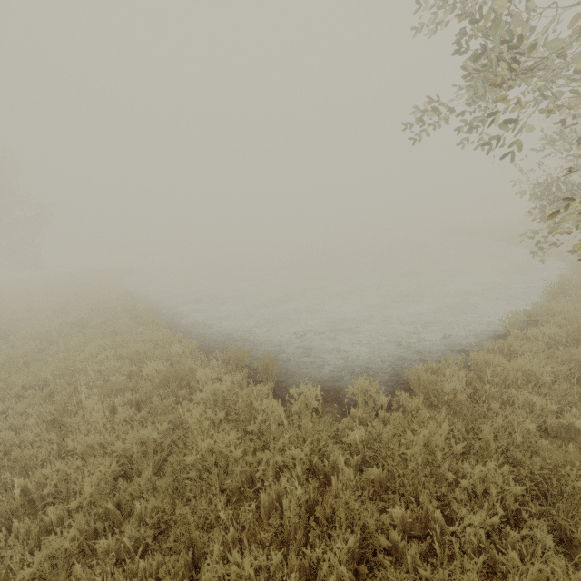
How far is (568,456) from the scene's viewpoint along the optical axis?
276 cm

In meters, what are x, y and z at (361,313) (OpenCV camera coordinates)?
(2.59, 0.84, 10.55)

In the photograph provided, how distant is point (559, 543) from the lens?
2.67m

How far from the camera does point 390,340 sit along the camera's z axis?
775 centimetres

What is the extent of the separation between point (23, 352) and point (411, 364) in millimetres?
10300

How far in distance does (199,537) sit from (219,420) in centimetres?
199

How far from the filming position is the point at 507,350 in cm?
587

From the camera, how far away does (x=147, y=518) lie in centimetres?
307

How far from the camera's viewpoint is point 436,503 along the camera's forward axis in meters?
2.68

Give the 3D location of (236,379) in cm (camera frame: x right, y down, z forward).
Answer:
(-105, 173, 562)

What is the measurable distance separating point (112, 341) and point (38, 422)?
351cm

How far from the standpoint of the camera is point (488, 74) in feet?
12.1

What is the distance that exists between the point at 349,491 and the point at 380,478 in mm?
636

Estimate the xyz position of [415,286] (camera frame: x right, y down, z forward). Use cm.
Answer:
(623, -20, 1451)

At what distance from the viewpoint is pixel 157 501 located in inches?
118

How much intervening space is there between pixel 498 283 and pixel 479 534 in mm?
12894

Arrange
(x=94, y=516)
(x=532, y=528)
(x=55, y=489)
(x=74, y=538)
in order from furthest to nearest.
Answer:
1. (x=55, y=489)
2. (x=94, y=516)
3. (x=74, y=538)
4. (x=532, y=528)

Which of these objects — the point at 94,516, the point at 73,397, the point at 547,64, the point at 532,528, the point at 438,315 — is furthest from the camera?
the point at 438,315

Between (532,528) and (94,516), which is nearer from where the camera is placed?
(532,528)

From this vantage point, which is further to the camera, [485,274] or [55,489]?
[485,274]

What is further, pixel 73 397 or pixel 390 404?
pixel 73 397

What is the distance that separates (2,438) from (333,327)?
302 inches

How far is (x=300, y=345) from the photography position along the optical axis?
7.99 metres
